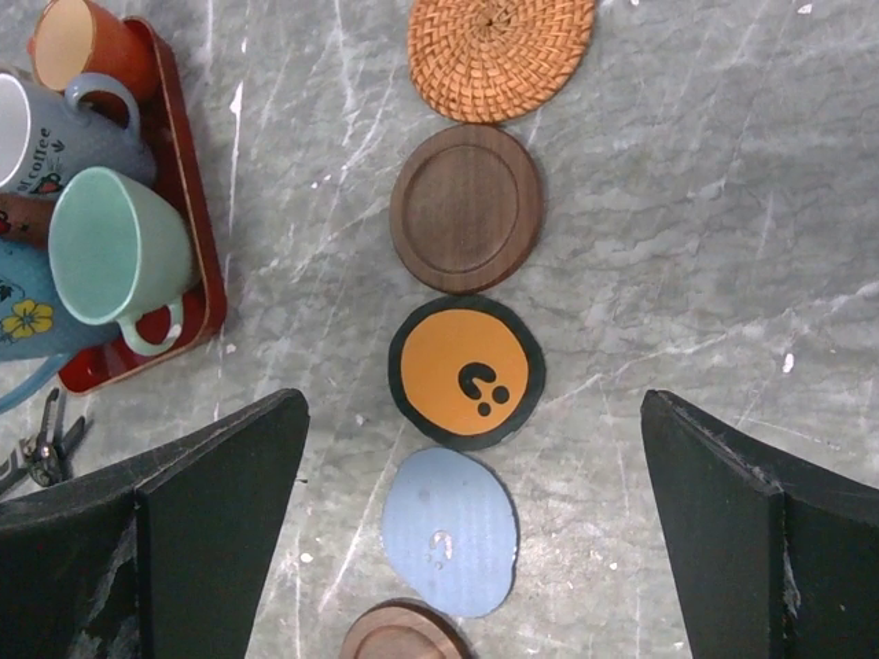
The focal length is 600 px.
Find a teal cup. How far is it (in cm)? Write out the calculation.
Pixel: (118, 236)
Edges: (52, 219), (182, 293)
Size in the image = sqrt((182 - 52)^2 + (293 - 219)^2) = 150 px
Real size ≈ 9.6 cm
Distance from the camera = focal length * real size / size in the image = 600 * 9.6 / 150 = 38.4 cm
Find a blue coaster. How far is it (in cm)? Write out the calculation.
Pixel: (449, 518)
Edges: (440, 609), (459, 453)
Size in the image = sqrt((459 - 440)^2 + (609 - 453)^2) = 157 px
Real size ≈ 8.6 cm
Distance from the camera = focal length * real size / size in the image = 600 * 8.6 / 157 = 32.9 cm
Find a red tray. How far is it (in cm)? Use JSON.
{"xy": [106, 363], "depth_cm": 43.9}
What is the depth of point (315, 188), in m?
0.365
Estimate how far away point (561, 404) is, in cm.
29.8
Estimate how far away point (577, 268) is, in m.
0.296
